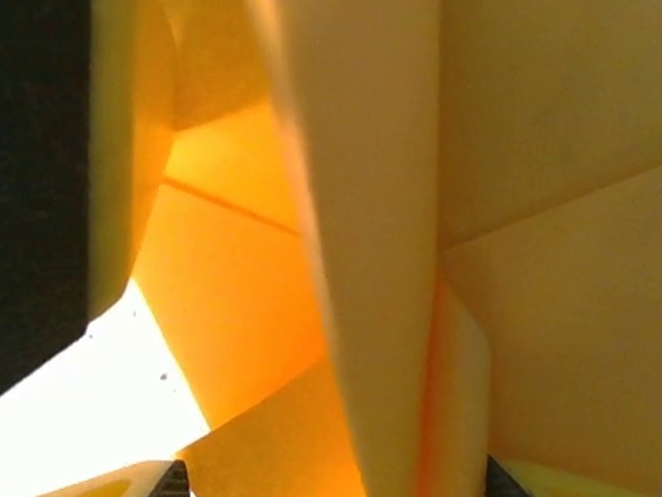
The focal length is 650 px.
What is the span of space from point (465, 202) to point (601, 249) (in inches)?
0.77

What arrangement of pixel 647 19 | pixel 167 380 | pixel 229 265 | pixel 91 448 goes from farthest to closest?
pixel 91 448
pixel 167 380
pixel 229 265
pixel 647 19

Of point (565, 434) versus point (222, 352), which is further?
point (222, 352)

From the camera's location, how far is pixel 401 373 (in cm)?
7.8

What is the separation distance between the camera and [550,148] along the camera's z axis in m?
0.09

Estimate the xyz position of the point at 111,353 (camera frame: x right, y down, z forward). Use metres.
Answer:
(-0.051, 0.025, 0.150)

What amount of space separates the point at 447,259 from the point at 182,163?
45 mm

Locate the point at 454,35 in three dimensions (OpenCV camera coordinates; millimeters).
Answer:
(17, -30, 90)

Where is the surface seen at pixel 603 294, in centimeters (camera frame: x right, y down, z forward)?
(3.5, 0.6, 8.4)

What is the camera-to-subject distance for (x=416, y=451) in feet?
0.27

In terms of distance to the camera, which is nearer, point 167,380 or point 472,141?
point 472,141

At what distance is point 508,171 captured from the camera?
0.09m

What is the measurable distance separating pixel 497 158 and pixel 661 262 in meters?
0.03

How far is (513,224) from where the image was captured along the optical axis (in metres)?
0.09

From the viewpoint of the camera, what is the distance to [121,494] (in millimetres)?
80

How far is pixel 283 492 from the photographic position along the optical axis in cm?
9.7

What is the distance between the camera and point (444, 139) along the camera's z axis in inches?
3.69

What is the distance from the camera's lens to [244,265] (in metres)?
0.11

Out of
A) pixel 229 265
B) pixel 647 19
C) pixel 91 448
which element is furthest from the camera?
pixel 91 448

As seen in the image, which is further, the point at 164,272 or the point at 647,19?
the point at 164,272

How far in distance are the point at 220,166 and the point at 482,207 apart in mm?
41

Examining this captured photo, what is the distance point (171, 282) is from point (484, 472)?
2.40 inches

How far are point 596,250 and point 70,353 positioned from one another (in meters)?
0.13
